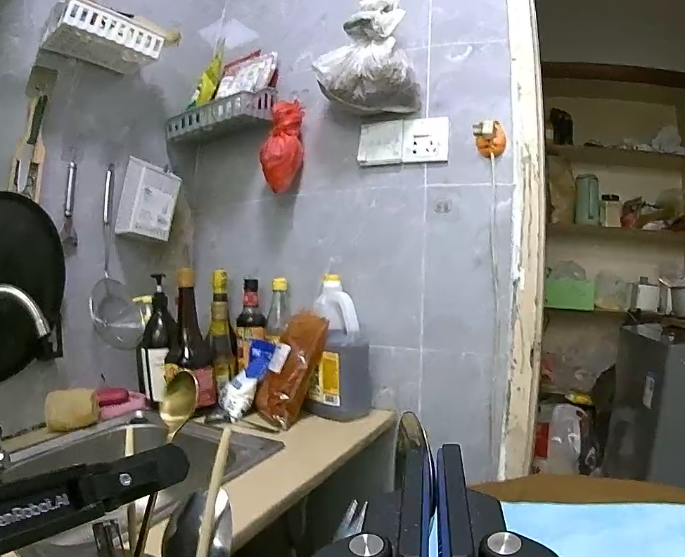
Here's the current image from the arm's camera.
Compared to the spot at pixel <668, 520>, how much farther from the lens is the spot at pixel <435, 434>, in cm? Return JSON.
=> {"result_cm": 46.0}
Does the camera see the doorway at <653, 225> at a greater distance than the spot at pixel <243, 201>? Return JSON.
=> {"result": true}
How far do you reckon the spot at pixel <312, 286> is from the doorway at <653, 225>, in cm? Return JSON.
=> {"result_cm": 165.5}
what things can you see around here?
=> there's a sink, a counter with sauce bottles and a big jug, hanging utensils, wall baskets, plastic bags, a wall socket and some cluttered shelves.
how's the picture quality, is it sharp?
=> a bit soft and grainy, but clear enough
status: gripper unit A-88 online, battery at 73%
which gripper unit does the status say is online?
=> the status says unit A-88 is online.
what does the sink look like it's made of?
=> shiny metal, probably stainless steel
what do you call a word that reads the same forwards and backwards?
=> a palindrome
